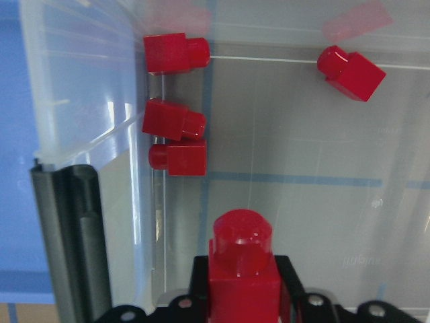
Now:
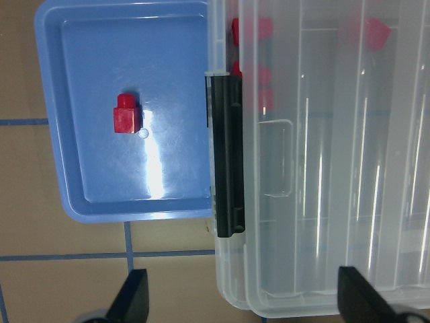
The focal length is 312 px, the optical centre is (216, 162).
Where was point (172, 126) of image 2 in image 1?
hidden
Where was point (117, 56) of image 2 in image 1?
out of view
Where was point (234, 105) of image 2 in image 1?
[83, 218]
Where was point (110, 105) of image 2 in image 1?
out of view
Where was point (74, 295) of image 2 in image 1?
out of view
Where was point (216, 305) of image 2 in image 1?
out of view
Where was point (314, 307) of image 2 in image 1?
out of view
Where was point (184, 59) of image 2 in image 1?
hidden
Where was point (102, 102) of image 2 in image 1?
out of view
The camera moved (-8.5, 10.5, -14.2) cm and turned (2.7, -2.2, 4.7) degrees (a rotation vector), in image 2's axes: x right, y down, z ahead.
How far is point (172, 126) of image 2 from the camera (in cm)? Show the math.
Same point in image 1: hidden, so can't triangulate
Depth by eye ≈ 49.7 cm
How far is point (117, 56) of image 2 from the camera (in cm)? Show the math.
Same point in image 1: out of view, so can't triangulate
Depth by eye ≈ 46.9 cm
